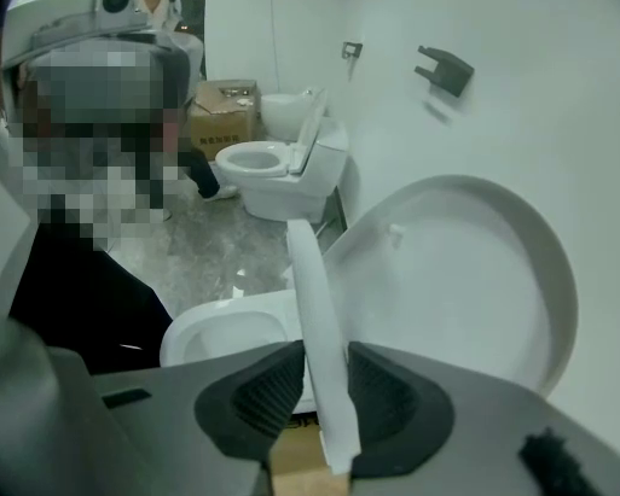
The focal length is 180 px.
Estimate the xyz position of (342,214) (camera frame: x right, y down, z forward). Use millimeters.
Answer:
(231, -243, 1272)

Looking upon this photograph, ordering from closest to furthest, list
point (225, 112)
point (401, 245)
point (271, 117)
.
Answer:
point (401, 245) → point (225, 112) → point (271, 117)

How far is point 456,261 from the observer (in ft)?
0.584

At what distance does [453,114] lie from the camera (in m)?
0.348

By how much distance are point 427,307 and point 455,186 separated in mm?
162

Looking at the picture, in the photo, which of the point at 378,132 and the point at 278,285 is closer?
the point at 378,132

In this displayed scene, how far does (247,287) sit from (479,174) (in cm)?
106.0

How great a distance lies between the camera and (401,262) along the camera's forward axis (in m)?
0.265

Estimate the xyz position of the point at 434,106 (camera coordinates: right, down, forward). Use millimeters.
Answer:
(378, -450, 410)

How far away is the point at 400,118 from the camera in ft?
1.913

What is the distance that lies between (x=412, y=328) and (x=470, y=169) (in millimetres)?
412

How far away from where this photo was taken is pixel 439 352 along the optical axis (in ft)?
0.596

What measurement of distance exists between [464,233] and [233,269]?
104.8cm

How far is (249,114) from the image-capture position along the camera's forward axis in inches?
51.39

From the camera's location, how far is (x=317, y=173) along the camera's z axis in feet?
2.917

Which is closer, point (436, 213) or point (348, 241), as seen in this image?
point (436, 213)

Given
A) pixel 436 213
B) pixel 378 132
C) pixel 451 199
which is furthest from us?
pixel 378 132

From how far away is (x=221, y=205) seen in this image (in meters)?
1.243

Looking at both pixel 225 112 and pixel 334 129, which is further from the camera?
pixel 225 112

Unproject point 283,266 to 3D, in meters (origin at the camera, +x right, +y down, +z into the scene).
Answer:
(-0.157, 0.106, 1.062)

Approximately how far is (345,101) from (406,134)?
3.073 feet

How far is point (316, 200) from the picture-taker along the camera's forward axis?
3.647 ft

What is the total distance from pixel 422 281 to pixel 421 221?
86mm
